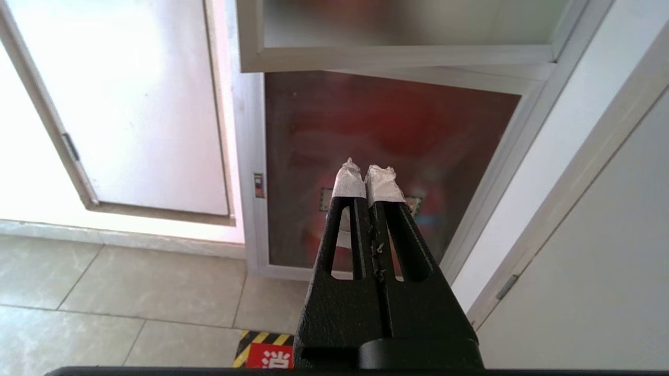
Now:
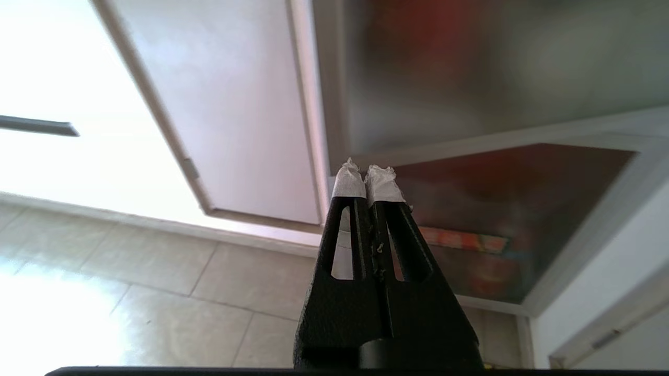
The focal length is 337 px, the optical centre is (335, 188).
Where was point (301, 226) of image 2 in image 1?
[207, 219]
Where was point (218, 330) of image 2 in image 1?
[96, 346]
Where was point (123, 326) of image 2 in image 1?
out of view
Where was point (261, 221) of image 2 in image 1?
[158, 214]
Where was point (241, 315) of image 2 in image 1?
[129, 325]
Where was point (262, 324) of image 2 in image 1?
[155, 332]
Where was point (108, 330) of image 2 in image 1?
out of view
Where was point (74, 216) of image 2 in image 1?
out of view
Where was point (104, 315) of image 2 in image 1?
out of view
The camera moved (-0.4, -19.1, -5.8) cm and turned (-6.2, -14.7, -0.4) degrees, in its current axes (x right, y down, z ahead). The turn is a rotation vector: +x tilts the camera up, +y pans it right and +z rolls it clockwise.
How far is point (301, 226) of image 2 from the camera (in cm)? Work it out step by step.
Same point in image 1: (207, 219)
Lens distortion: small
With the camera's turn undone = (207, 219) rotated by (6.2, 14.7, 0.4) degrees = (299, 181)
Shift in y = 181 - 226 = -45 px
Pixels from centre = 181 - 188 = -7 px
Depth = (focal length × move down - pixels from centre × move ahead) / shift = (337 × (-19.1) - (-7) × (-5.8)) / (-45) = (-6436.7 - 40.6) / (-45) = -6477.3 / (-45) = 143.9 cm
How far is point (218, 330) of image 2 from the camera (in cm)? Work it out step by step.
Same point in image 1: (96, 346)
Lens distortion: small
With the camera's turn undone = (96, 346) rotated by (6.2, 14.7, 0.4) degrees = (214, 286)
Shift in y = 286 - 330 = -44 px
Pixels from centre = 286 - 188 = 98 px
Depth = (focal length × move down - pixels from centre × move ahead) / shift = (337 × (-19.1) - 98 × (-5.8)) / (-44) = (-6436.7 - (-568.4)) / (-44) = -5868.3 / (-44) = 133.4 cm
